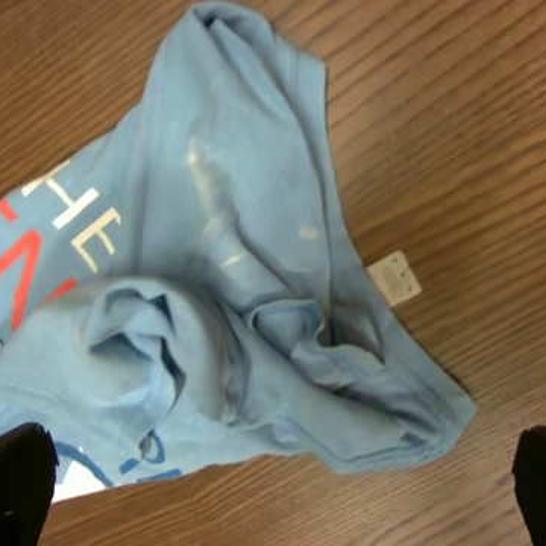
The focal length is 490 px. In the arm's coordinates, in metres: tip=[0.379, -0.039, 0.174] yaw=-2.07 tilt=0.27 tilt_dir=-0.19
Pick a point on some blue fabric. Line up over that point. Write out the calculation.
Blue fabric: at (222, 354)
Where the gripper would land: (312, 278)
Gap right in the image ≈ -0.043 m
Gap up in the image ≈ -0.032 m
Image right, in the arm's axes = (cos(yaw), sin(yaw)) = (cos(-2.07), sin(-2.07)) = (-0.479, -0.878)
Image up, in the arm's axes = (-sin(yaw), cos(yaw)) = (0.878, -0.479)
Move = gap right × image right + gap up × image up = -0.043 × (-0.479, -0.878) + (-0.032) × (0.878, -0.479) = (-0.007, 0.053) m
New position = tip + move = (0.379, -0.039) + (-0.007, 0.053) = (0.372, 0.014) m
Distance to move = √((-0.007)² + 0.053²) = 0.053 m
Lined up before moving (within 0.02 m)? 0.053 ≥ 0.02, so no
